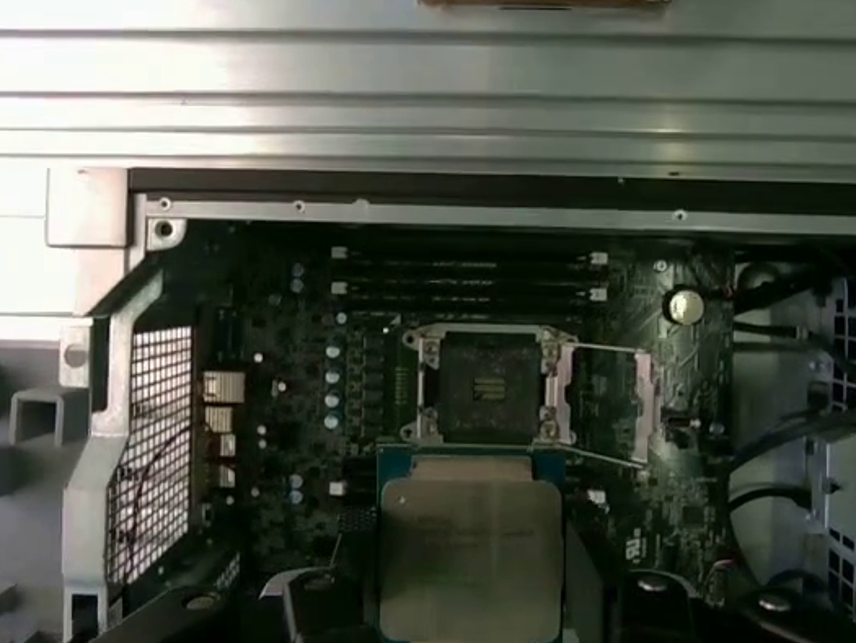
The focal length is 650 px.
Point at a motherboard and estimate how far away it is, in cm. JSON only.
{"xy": [367, 338], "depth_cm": 38.1}
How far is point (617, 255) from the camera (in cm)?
37.9
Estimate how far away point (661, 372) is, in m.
0.38
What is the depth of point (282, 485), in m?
0.38
